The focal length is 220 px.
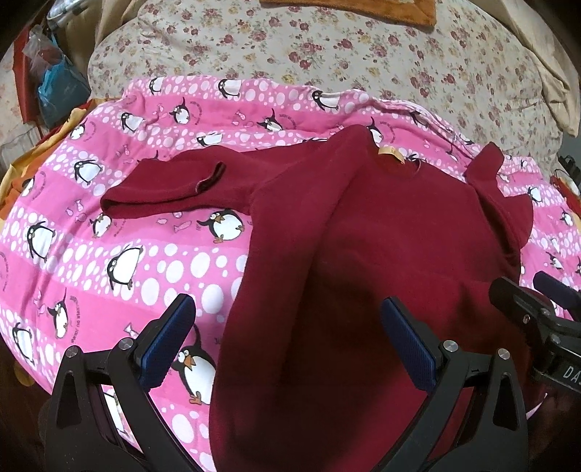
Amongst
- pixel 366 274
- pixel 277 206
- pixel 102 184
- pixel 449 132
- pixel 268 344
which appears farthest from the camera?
pixel 449 132

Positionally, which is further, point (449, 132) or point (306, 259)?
point (449, 132)

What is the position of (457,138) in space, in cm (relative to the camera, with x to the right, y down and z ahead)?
(35.6, -20.9, 33.3)

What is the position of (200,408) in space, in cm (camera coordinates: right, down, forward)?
(-6.3, 12.2, 11.7)

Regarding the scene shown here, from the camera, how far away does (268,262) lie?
0.17 meters

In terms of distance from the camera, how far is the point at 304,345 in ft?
0.45

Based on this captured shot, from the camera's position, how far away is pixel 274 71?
354 mm

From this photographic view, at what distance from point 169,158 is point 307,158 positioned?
0.24 metres

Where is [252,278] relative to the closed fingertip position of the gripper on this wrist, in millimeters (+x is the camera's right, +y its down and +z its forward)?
(-25, -5, 29)

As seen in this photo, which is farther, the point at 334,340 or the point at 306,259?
the point at 306,259

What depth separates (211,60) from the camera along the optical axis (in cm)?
35.6

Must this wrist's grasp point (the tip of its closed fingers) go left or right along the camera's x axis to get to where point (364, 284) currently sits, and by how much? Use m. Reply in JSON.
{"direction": "right", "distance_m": 0.055}

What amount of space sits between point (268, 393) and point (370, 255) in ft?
0.41

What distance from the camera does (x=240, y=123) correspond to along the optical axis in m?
0.38

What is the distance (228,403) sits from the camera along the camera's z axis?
0.10 metres

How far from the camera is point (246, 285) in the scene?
157mm

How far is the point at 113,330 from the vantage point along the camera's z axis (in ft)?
0.46

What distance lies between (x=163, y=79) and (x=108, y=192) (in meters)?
0.31

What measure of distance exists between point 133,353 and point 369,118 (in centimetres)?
44.9

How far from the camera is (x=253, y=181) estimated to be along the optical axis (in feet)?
0.75

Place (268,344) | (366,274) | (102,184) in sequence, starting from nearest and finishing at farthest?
1. (268,344)
2. (366,274)
3. (102,184)

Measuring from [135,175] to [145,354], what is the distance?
0.29 m

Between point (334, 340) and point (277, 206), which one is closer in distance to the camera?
point (334, 340)

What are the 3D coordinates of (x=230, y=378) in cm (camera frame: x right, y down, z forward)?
(-3.5, 8.5, 11.3)

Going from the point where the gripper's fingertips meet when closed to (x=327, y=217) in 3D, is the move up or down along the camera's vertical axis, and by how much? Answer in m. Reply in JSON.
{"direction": "up", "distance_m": 0.053}

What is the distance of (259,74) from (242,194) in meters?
0.31

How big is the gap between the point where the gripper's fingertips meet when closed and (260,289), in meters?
0.03
